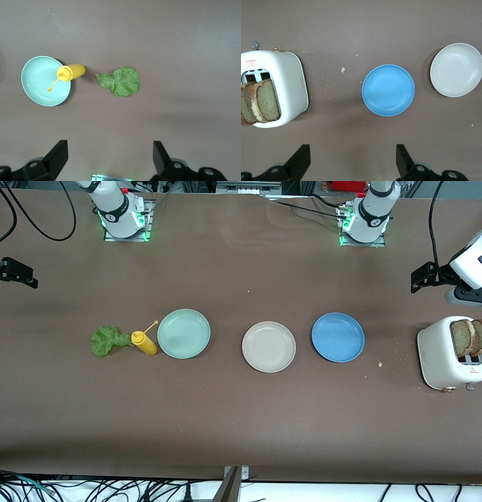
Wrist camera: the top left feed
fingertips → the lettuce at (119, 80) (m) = 0.404
